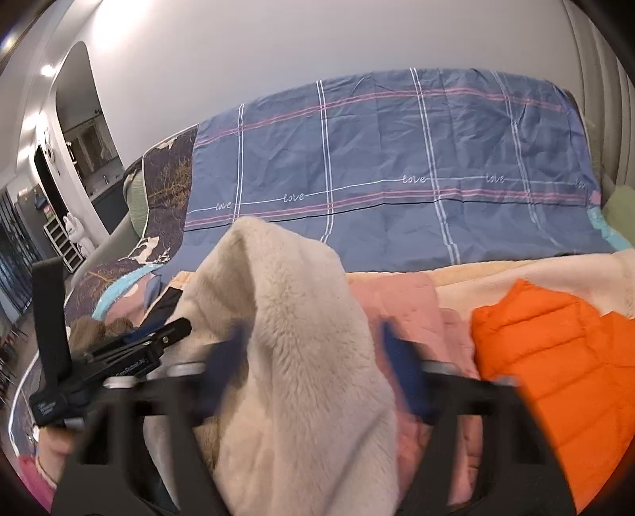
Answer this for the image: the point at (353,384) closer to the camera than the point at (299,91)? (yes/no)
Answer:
Yes.
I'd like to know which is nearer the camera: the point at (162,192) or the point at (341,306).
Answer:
point at (341,306)
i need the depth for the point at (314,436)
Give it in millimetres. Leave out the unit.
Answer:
95
